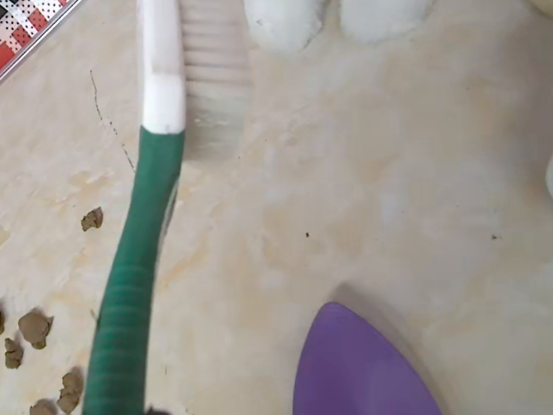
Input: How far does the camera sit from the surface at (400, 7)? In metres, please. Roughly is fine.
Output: 0.33 m
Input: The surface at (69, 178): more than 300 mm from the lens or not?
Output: Yep
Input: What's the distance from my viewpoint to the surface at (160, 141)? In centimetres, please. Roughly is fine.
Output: 11 cm
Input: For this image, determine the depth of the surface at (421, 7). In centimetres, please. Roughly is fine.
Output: 34 cm
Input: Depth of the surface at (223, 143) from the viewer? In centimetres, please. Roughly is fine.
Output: 14 cm
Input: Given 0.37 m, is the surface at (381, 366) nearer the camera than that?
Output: Yep
